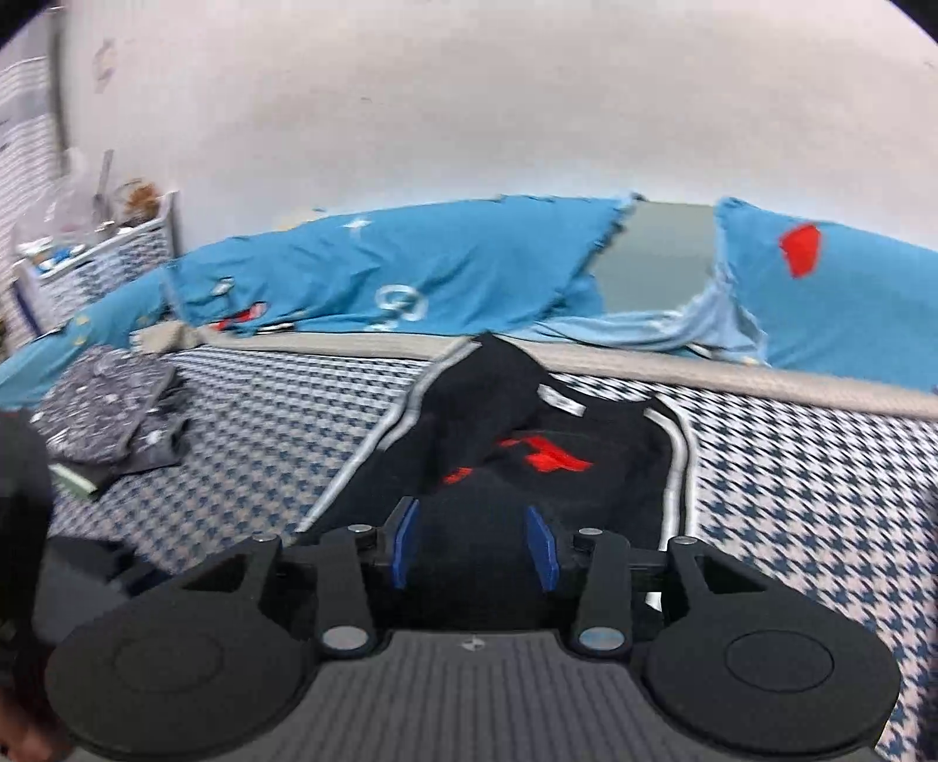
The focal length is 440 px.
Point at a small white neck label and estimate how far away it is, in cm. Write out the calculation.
Location: (545, 393)
Edge pixels: (537, 389), (583, 414)
Apparent span = √((583 − 537)² + (414 − 389)²) = 52 px
True span ≈ 4.7 cm
Distance from the camera = focal length × true span ÷ apparent span = 440 × 4.7 ÷ 52 = 39.8 cm
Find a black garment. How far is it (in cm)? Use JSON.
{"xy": [561, 459], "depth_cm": 26.4}
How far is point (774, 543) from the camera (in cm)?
23.4
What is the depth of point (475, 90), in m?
0.45
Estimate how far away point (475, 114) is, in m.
0.47
